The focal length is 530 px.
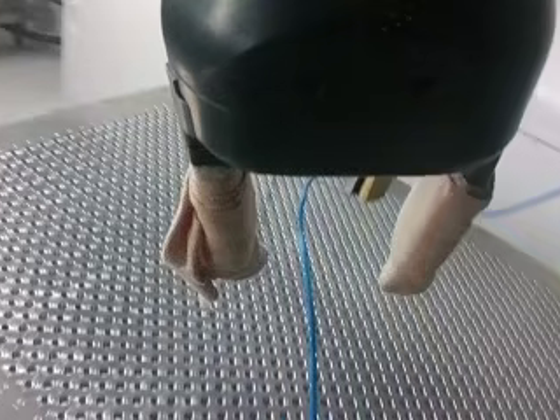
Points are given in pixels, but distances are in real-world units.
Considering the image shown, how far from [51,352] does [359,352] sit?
11.74 inches

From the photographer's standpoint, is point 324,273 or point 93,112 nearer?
point 324,273

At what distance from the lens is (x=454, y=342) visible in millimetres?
613

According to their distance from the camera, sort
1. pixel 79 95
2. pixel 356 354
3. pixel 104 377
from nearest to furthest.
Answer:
1. pixel 104 377
2. pixel 356 354
3. pixel 79 95

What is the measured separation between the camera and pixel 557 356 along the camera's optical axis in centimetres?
64.6

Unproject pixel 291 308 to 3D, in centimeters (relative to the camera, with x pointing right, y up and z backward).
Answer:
(1.3, -10.9, -58.3)

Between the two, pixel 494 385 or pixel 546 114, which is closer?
pixel 494 385

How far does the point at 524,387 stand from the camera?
586 mm

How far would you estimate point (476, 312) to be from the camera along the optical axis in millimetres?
672

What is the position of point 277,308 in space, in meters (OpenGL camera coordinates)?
(-0.003, -0.108, -0.579)

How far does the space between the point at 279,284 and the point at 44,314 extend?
0.244 m

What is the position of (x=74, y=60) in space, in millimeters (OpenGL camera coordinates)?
(-732, 533, -1949)

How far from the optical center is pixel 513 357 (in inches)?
24.44

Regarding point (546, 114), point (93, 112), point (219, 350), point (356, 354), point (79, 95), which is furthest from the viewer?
point (79, 95)

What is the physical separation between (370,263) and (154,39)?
128.3cm

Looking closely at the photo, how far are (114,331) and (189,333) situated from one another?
0.069 meters

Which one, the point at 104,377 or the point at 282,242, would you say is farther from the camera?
the point at 282,242

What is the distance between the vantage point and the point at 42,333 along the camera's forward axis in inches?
18.62

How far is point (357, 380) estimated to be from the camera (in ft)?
1.740

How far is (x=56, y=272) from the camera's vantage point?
53.4 centimetres

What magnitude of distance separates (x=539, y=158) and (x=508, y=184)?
0.283 ft

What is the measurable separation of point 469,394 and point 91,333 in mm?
389

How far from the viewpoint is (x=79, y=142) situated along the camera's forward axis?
721 millimetres
